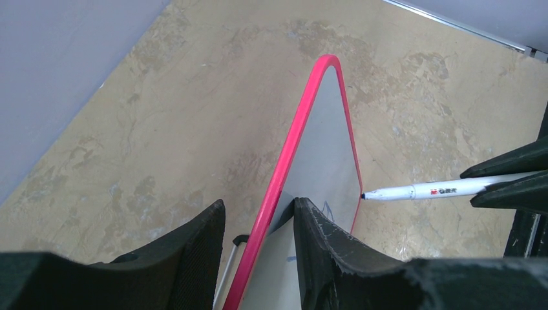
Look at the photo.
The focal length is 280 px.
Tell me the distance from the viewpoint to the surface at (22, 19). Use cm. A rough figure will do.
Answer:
approx. 36 cm
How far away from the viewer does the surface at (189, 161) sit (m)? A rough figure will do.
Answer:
approx. 0.44 m
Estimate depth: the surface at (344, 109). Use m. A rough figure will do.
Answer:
approx. 0.21 m
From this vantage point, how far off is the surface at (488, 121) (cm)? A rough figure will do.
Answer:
approx. 45 cm
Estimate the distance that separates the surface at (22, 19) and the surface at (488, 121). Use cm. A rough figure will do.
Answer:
approx. 70 cm
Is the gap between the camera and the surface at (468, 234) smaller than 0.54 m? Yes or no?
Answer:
yes
